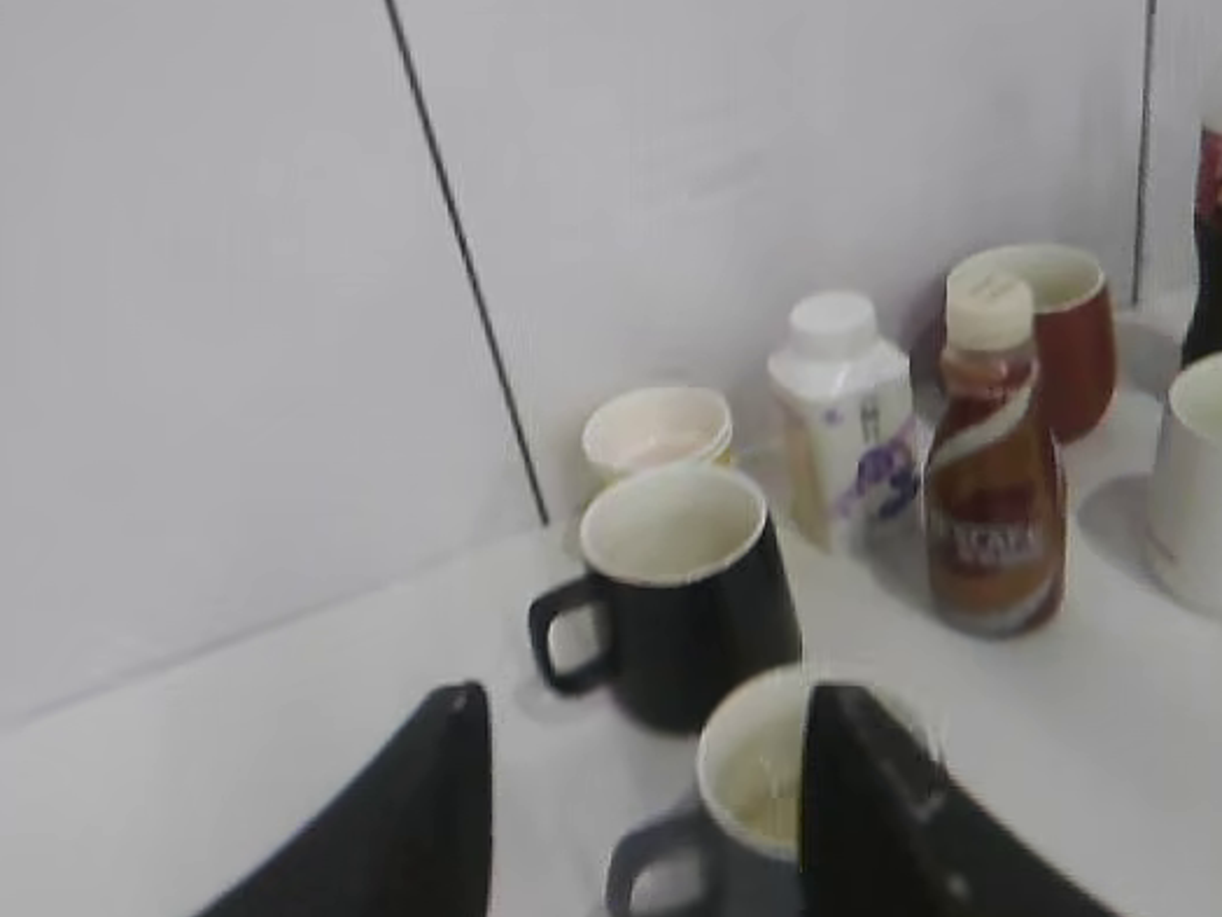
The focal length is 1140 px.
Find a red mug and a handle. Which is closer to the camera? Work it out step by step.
Red mug: pixel (1066, 278), depth ~ 61.8 cm
Handle: pixel (668, 838), depth ~ 37.6 cm
Comparison: 37.6 < 61.8
Answer: handle
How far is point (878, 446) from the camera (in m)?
0.547
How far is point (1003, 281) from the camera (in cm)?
44.4
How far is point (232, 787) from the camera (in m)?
0.528
